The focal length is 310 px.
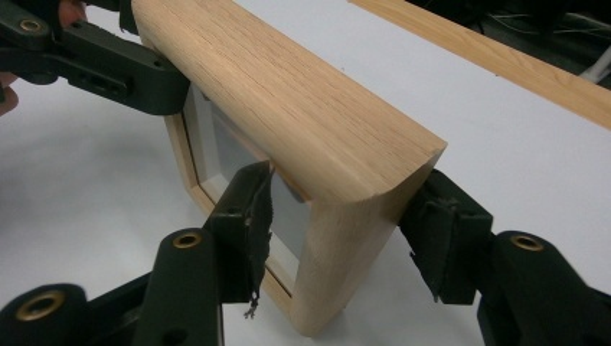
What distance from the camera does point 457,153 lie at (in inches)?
9.31

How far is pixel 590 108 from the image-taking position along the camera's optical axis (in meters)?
0.297

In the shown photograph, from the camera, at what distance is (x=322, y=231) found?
75mm

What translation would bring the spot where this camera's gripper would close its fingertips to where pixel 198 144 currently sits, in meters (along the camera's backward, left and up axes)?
(-0.034, 0.059, 0.020)

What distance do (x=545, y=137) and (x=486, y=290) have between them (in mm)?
239

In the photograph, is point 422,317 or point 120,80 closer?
point 120,80

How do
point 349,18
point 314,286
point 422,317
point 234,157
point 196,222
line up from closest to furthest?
point 314,286
point 234,157
point 422,317
point 196,222
point 349,18

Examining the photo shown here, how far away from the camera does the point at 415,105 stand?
10.61 inches

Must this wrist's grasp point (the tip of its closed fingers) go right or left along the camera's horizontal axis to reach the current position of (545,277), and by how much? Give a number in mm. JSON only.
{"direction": "right", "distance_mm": 35}

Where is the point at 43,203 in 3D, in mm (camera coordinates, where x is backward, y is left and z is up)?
(-209, 176, -21)

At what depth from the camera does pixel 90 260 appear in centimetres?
18.5

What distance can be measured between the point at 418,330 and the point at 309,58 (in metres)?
0.148

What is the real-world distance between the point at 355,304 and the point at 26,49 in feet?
0.573

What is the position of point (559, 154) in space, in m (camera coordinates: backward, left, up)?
(-0.236, -0.193, 0.013)

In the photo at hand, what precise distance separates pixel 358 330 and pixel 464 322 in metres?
0.057

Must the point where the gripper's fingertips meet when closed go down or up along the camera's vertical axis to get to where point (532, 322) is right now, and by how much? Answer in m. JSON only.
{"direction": "down", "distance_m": 0.018}

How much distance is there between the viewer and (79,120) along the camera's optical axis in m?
0.259

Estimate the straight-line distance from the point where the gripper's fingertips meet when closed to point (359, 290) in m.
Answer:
0.089

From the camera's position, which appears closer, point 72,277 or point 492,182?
point 72,277

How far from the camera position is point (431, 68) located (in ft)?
0.997

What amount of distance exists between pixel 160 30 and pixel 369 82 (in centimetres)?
22.5

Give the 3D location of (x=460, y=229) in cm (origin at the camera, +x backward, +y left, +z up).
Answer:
(-6.9, -3.4, -1.3)

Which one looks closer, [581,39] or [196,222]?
[196,222]

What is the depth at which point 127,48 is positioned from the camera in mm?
99

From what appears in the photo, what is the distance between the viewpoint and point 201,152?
15.0 centimetres

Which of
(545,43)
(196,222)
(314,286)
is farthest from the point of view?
(545,43)

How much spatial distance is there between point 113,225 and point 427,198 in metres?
0.197
